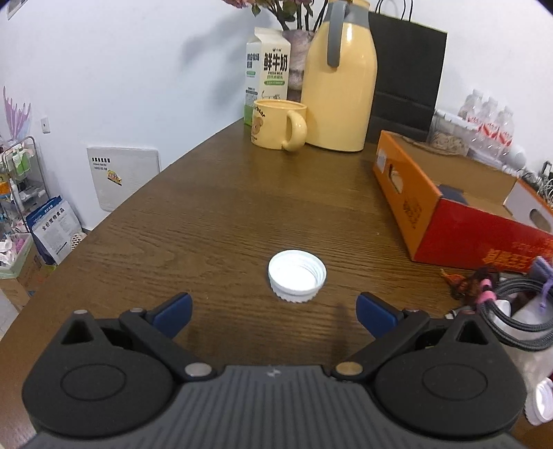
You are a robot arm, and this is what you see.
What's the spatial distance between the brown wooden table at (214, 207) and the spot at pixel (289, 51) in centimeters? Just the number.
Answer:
41
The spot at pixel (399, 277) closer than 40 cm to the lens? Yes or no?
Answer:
Yes.
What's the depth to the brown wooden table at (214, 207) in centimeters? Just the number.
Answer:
27
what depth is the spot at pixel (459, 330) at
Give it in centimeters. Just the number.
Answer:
7
